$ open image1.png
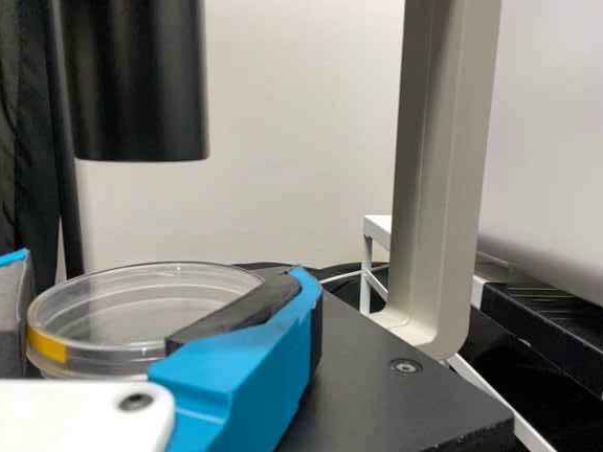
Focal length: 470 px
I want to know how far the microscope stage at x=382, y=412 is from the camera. roughly 151 mm
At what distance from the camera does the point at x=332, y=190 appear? roughly 941 mm
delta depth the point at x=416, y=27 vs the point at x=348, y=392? roughly 57 mm
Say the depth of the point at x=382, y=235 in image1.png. roughly 636 mm
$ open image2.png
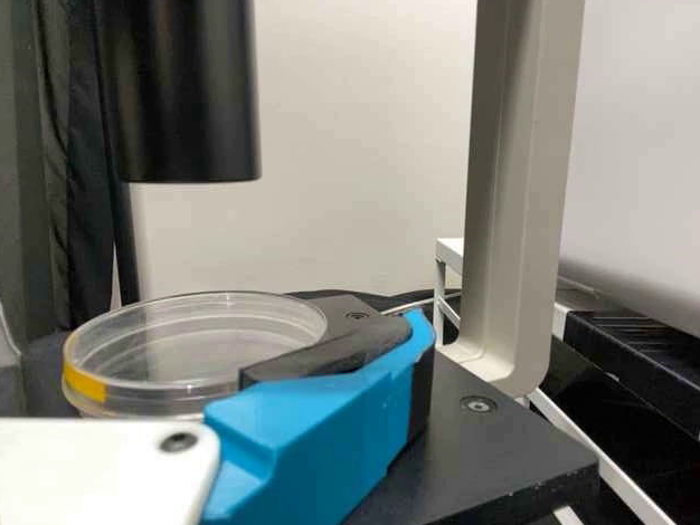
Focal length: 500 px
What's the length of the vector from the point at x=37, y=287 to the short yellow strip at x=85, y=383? roughly 794 mm
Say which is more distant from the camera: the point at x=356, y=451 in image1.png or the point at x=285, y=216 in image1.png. the point at x=285, y=216 in image1.png
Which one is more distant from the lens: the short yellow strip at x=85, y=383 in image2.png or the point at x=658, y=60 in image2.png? the point at x=658, y=60 in image2.png
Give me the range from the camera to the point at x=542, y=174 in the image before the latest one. roughly 294 mm
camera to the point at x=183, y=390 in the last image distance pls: roughly 137 mm
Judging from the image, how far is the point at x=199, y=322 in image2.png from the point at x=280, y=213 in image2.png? roughly 738 mm
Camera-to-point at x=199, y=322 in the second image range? roughly 178 mm
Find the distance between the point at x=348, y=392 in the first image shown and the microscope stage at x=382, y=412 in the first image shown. roughly 15 mm
